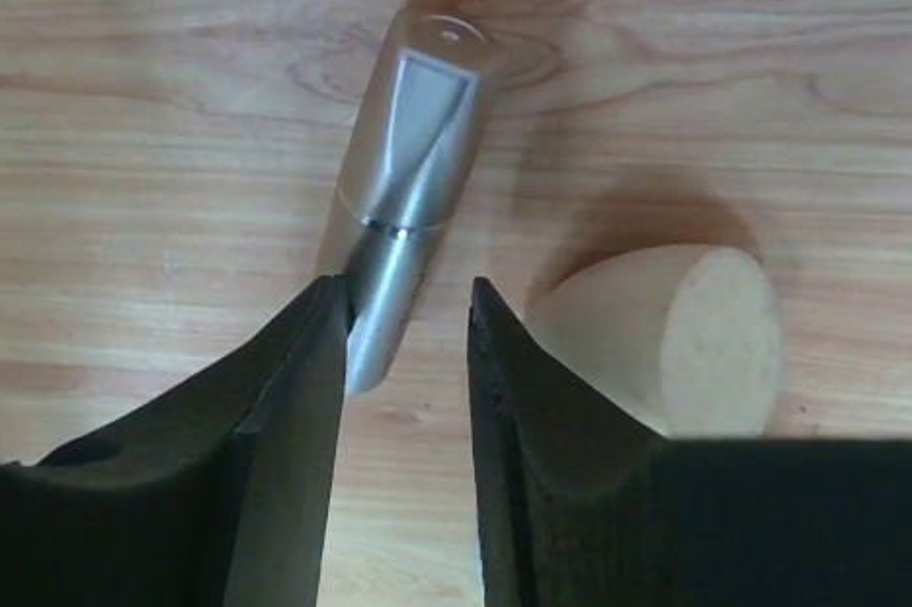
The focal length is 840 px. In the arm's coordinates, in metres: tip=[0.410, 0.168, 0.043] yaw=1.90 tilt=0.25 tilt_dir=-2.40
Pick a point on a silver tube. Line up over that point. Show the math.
Silver tube: at (422, 116)
Going straight down, the gripper lands at: (416, 220)
Error right in the image ~ 0.004 m
Error up in the image ~ 0.037 m
Image right, in the arm's axes = (cos(yaw), sin(yaw)) = (cos(1.90), sin(1.90)) = (-0.323, 0.946)
Image up, in the arm's axes = (-sin(yaw), cos(yaw)) = (-0.946, -0.323)
Move = error right * image right + error up * image up = 0.004 * (-0.323, 0.946) + 0.037 * (-0.946, -0.323) = (-0.036, -0.008) m
Target = tip + move = (0.410, 0.168) + (-0.036, -0.008) = (0.374, 0.160) m
Distance to move = sqrt((-0.036)**2 + (-0.008)**2) = 0.037 m
Lined up to begin with (within 0.02 m)? 0.037 >= 0.02, so no
